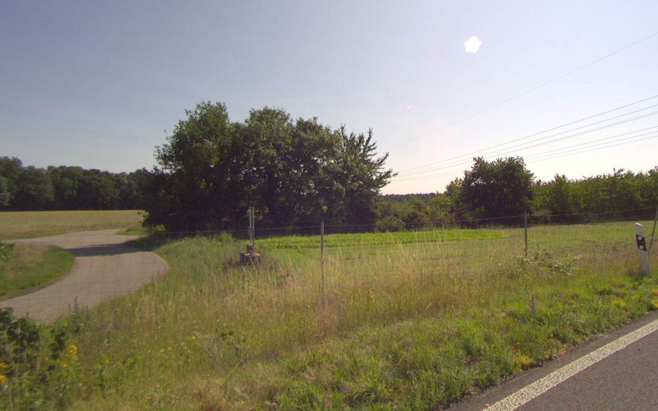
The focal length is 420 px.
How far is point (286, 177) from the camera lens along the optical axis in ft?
89.6

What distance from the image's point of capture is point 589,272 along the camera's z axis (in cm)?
861

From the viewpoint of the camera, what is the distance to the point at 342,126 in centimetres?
3659

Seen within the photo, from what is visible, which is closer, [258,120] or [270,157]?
[270,157]

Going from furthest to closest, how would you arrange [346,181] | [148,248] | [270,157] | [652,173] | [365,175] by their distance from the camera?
[652,173]
[365,175]
[346,181]
[270,157]
[148,248]

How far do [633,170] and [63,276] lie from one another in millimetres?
65773

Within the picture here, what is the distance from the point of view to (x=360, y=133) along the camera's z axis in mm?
36824

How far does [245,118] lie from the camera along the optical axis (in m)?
29.2

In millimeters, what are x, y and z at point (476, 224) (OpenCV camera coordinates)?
(14099, 1716, 39916)

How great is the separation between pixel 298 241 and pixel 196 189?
23.2 ft

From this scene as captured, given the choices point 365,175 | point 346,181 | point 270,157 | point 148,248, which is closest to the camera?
point 148,248

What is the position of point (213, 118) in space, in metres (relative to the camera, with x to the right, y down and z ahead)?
(-7.29, -5.33, 27.25)

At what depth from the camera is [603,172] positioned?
51592 mm

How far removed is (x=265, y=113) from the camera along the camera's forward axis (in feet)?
107

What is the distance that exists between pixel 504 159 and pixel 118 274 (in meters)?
38.8

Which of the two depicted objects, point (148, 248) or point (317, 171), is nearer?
point (148, 248)

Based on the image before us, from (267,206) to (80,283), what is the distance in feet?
64.9

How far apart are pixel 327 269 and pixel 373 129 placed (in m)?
22.4

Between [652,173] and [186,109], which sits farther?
[652,173]

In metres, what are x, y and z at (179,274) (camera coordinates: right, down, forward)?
(-4.65, 2.05, 13.56)

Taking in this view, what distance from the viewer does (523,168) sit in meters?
43.9

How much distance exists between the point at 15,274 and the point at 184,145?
1393cm

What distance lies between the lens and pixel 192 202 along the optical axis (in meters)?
27.5
